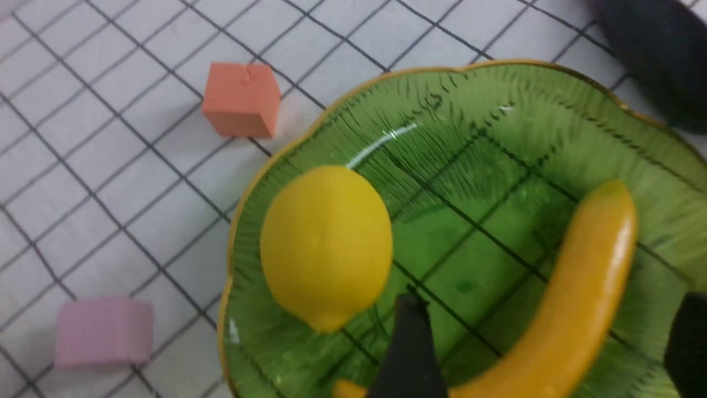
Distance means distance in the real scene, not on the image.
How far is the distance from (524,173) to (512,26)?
10.6 centimetres

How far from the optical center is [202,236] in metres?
0.286

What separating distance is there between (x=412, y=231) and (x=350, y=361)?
0.077m

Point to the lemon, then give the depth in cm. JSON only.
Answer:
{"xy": [325, 244], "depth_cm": 22.6}

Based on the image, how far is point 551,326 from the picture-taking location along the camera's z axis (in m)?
0.227

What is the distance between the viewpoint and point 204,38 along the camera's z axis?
35.3cm

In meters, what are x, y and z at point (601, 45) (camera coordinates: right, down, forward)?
(0.149, -0.097, 0.305)

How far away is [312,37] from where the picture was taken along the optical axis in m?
0.341

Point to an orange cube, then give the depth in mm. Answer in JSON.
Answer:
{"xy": [241, 99], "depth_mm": 291}

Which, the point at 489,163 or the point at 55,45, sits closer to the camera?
the point at 489,163

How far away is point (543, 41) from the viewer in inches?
12.37

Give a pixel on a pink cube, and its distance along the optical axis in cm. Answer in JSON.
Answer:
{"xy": [101, 331], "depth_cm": 25.4}

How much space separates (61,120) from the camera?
13.41 inches

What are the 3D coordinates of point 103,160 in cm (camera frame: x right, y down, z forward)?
(-16.4, -2.9, 32.3)

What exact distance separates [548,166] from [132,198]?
248 millimetres

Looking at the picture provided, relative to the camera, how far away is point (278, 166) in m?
0.275

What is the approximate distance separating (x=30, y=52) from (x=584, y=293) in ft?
1.325

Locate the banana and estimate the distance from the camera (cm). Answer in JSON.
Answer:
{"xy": [586, 298], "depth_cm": 22.7}

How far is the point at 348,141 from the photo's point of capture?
283 mm
